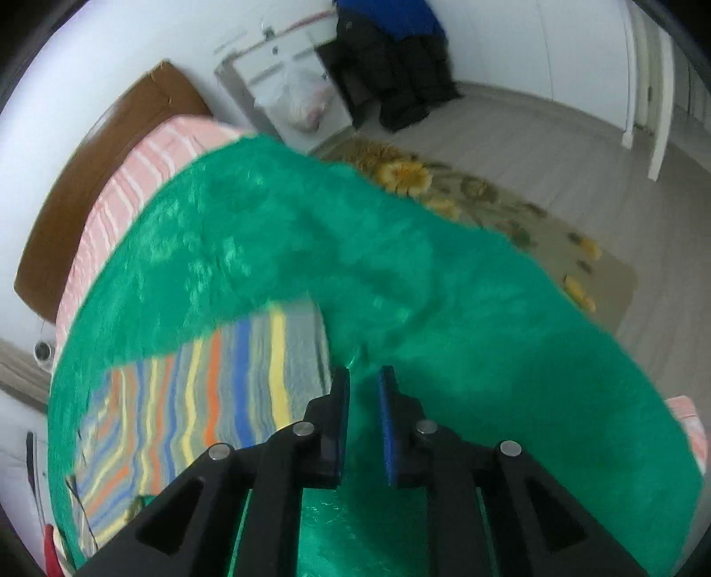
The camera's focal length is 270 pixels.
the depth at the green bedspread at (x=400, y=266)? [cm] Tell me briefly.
It's about 19.7 centimetres away.
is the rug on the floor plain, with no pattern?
No, it has a floral pattern.
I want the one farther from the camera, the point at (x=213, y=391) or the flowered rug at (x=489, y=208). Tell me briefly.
The flowered rug, it's more distant.
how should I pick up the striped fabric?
Pinch a loose edge or fold and lift slowly so it doesn't drag the cover beneath it.
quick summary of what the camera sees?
A bedroom seen past a black two-finger gripper, with a striped cloth lying on a covered bed, a rug on the floor and white furniture behind.
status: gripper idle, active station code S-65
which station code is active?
The active station code is S-65.
